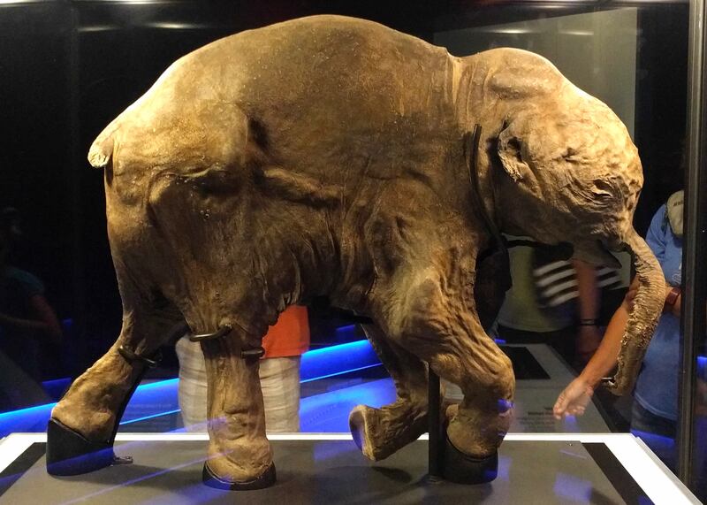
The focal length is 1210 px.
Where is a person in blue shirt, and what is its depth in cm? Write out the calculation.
Pixel: (659, 350)
Edges: (633, 430), (675, 194)
Apparent span = √((675 - 633)² + (430 - 194)²) = 240 px
True span ≈ 60.2 cm
Distance from the camera = focal length × true span / apparent span = 1210 × 60.2 / 240 = 303.5 cm
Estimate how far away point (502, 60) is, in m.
2.30
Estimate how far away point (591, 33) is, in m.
2.83
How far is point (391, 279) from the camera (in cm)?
229.4
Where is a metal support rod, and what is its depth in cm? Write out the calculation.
Pixel: (434, 426)
Edges: (430, 369), (436, 478)
Apparent span = √((436 - 430)² + (478 - 369)²) = 109 px
True span ≈ 22.2 cm
Distance from the camera = focal length × true span / apparent span = 1210 × 22.2 / 109 = 246.4 cm
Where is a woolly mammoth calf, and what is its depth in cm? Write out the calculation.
Pixel: (344, 224)
Edges: (123, 286), (631, 144)
Apparent span = √((631 - 123)² + (286 - 144)²) = 527 px
True span ≈ 99.5 cm
Distance from the camera = focal length × true span / apparent span = 1210 × 99.5 / 527 = 228.5 cm
